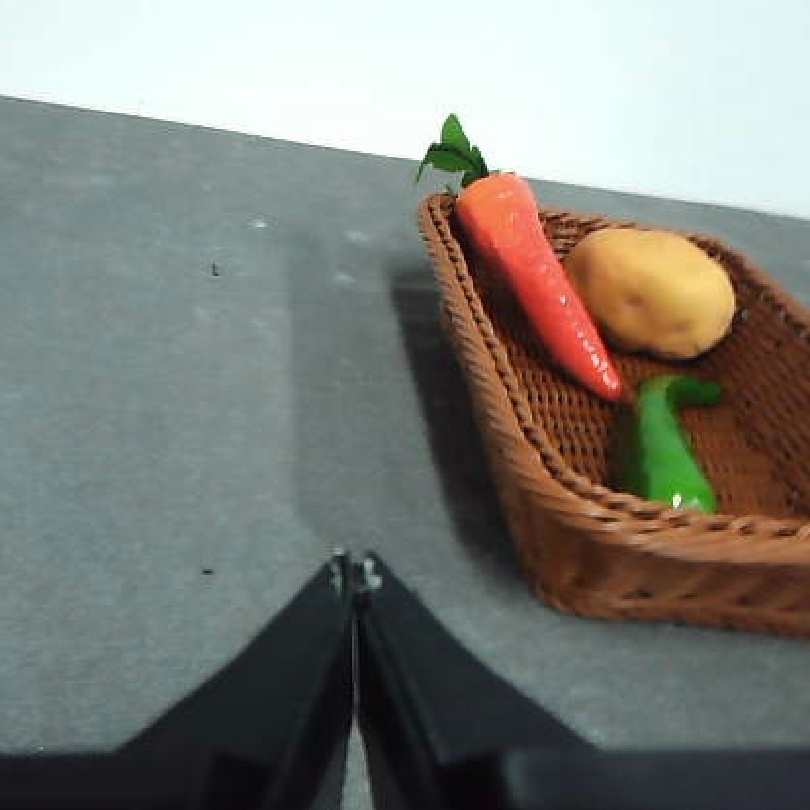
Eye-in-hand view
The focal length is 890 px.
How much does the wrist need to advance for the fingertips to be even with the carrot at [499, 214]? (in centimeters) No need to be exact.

35 centimeters

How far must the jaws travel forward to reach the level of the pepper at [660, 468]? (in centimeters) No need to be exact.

19 centimeters

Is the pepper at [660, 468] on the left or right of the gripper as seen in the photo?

right

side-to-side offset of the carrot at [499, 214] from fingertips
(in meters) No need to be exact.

0.07 meters to the right

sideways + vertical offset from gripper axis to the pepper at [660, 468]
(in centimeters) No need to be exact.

11 centimeters to the right, then 7 centimeters down

